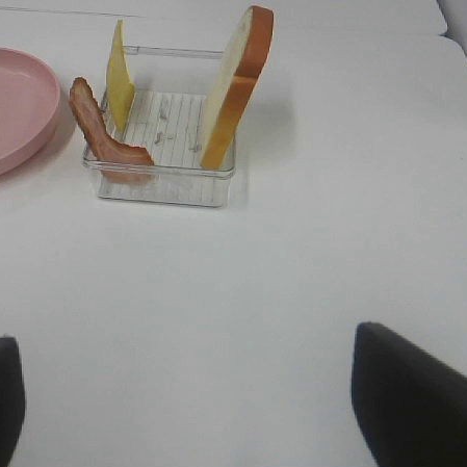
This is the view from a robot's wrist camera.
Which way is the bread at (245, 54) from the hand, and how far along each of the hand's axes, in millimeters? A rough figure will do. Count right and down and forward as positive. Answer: (60, -55, 340)
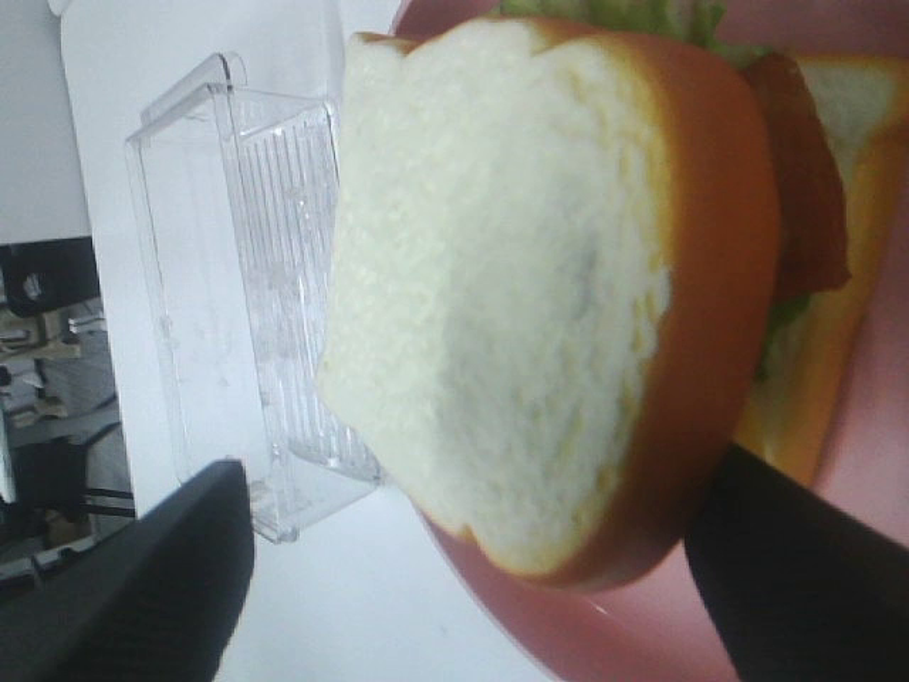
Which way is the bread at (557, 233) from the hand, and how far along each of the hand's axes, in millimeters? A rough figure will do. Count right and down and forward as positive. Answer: (14, -48, -8)
